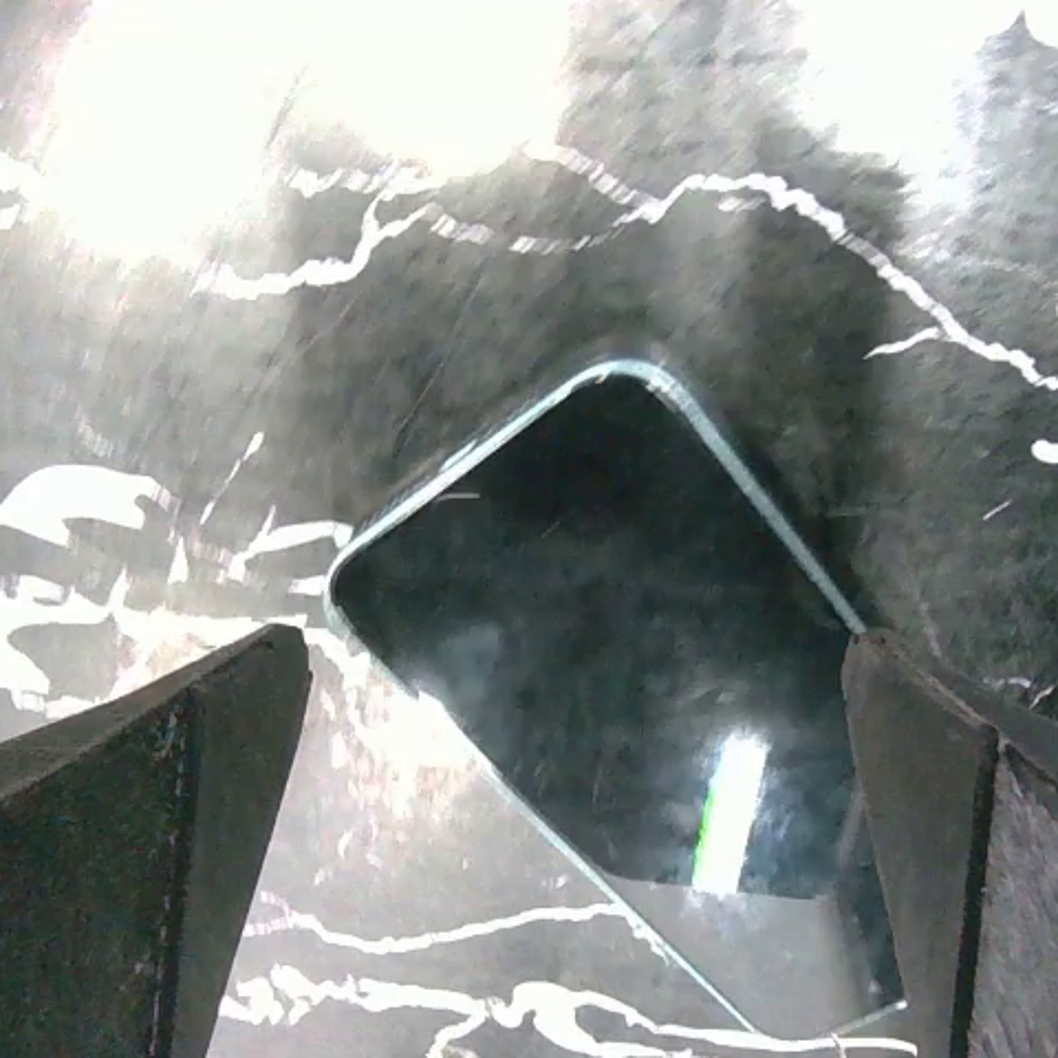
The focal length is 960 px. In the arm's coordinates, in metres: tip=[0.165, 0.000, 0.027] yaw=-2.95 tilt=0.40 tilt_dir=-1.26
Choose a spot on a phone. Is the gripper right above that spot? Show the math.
Phone: at (585, 589)
Going straight down, the gripper lands at: (578, 610)
Gap right in the image: about 0.001 m
Gap up in the image: about 0.004 m
Image right, in the arm's axes = (cos(yaw), sin(yaw)) = (cos(-2.95), sin(-2.95)) = (-0.982, -0.190)
Image up, in the arm's axes = (-sin(yaw), cos(yaw)) = (0.190, -0.982)
Move = gap right * image right + gap up * image up = 0.001 * (-0.982, -0.190) + 0.004 * (0.190, -0.982) = (0.000, -0.004) m
Target = tip + move = (0.165, 0.000) + (0.000, -0.004) = (0.165, -0.004) m
Distance to move = sqrt(0.000^2 + (-0.004)^2) = 0.004 m
Lined up (within 0.02 m)? 0.004 < 0.02, so yes
